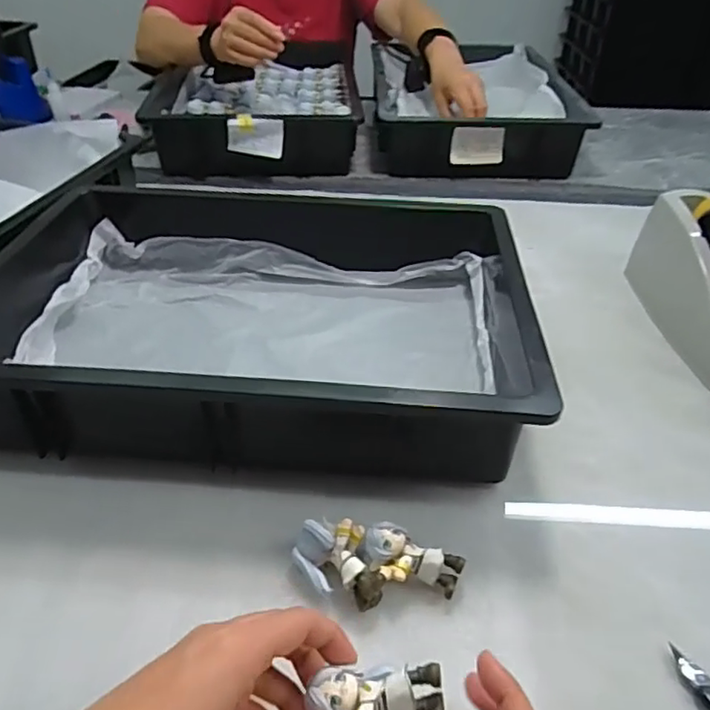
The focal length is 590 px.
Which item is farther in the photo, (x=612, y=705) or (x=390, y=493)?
(x=390, y=493)

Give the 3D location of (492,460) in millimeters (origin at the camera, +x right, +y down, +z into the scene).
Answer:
(99, 76, 427)

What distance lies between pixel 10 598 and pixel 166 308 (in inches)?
11.94

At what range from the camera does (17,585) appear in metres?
0.374

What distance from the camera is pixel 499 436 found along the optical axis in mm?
415

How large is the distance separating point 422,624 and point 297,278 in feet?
1.266

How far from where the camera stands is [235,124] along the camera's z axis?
804 millimetres

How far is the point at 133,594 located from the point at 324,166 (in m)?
0.659

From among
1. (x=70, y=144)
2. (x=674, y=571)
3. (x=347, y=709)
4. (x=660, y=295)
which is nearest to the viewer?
(x=347, y=709)

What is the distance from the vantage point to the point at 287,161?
0.855 metres

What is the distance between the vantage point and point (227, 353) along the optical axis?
541 millimetres

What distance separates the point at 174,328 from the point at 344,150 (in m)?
0.437

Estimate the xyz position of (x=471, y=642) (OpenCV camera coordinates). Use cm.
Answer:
(6.9, 16.9, 35.0)

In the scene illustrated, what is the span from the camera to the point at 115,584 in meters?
0.382

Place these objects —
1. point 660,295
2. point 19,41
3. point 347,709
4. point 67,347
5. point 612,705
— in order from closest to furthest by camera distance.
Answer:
point 347,709
point 612,705
point 67,347
point 660,295
point 19,41

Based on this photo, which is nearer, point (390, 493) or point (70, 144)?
point (390, 493)

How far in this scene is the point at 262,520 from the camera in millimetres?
408

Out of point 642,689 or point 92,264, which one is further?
point 92,264

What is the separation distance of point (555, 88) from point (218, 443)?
82.5 cm

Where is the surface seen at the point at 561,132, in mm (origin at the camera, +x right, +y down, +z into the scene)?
(296, -318, 850)

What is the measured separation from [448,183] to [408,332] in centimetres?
37.9

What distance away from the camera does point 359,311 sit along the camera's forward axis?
23.73 inches

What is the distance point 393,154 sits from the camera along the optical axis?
877 millimetres
